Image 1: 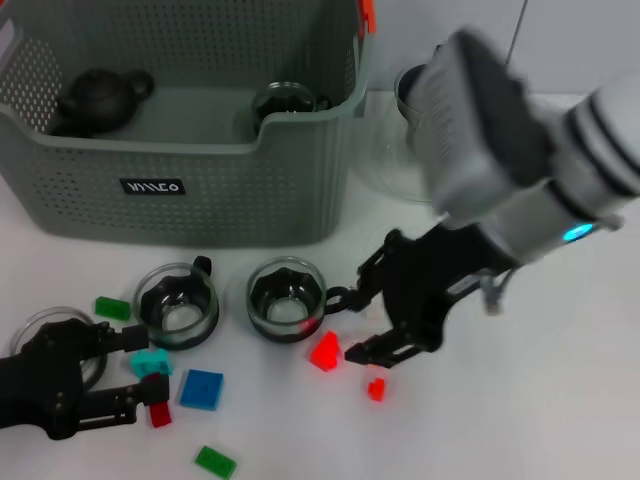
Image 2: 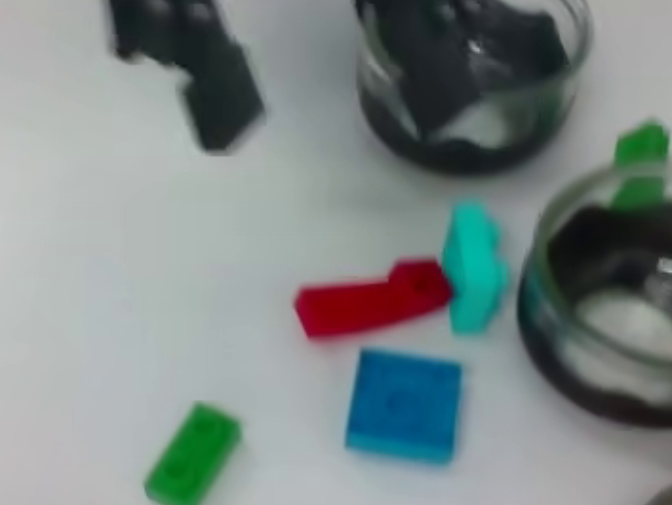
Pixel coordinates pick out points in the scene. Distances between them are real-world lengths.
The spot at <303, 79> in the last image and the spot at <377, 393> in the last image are 14.7 centimeters apart.
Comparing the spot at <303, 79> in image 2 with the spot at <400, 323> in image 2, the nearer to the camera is the spot at <400, 323> in image 2.
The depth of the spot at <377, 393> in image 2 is 35.9 centimeters.
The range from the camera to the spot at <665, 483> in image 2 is 35.4 centimeters.
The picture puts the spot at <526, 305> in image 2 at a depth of 36.2 centimeters.
